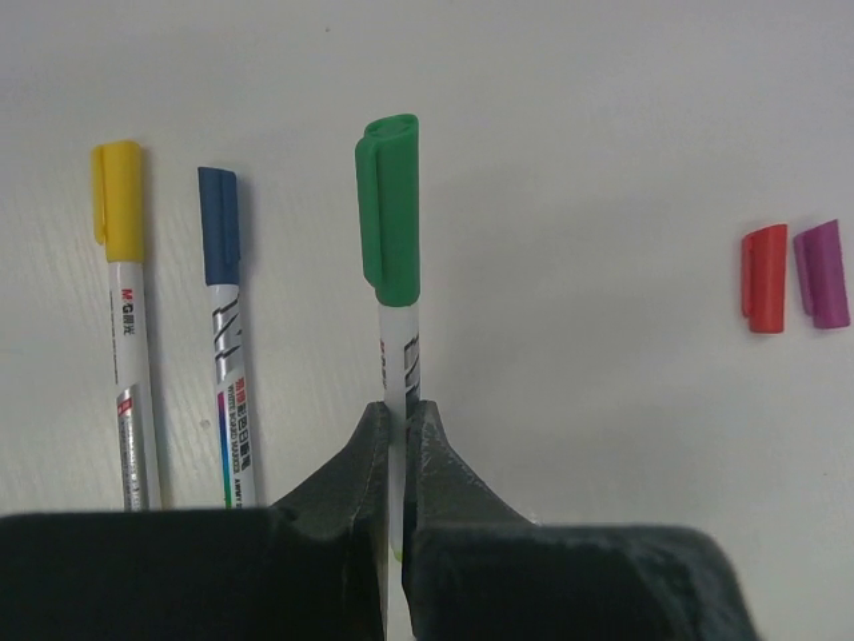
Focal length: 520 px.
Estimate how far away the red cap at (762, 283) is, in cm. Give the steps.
Real size ≈ 3.9 cm
Edges: (761, 333), (765, 229)
Size in pixels = sqrt((765 - 761)^2 + (333 - 229)^2) = 104 px
Depth = focal length * real size / size in pixels = 520 * 3.9 / 104 = 19.5 cm
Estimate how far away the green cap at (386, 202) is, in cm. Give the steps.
Real size ≈ 4.1 cm
Edges: (386, 118), (388, 306)
Size in pixels = sqrt((388 - 386)^2 + (306 - 118)^2) = 188 px
Depth = focal length * real size / size in pixels = 520 * 4.1 / 188 = 11.3 cm
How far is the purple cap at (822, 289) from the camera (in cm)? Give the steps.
Real size ≈ 3.9 cm
Edges: (815, 227), (827, 327)
Size in pixels = sqrt((827 - 815)^2 + (327 - 227)^2) = 101 px
Depth = focal length * real size / size in pixels = 520 * 3.9 / 101 = 20.1 cm
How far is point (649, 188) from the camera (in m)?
0.20
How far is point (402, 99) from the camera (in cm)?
19.2
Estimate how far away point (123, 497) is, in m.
0.17
